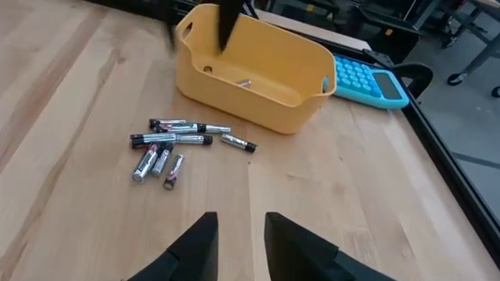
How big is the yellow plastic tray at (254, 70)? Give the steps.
Physical size ≈ 18.7 cm
Edges: (179, 41), (326, 98)
Size in pixels = √((326 - 179)² + (98 - 41)²) = 158 px
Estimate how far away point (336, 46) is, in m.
0.62
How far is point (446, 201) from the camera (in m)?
0.40
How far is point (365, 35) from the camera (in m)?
2.10
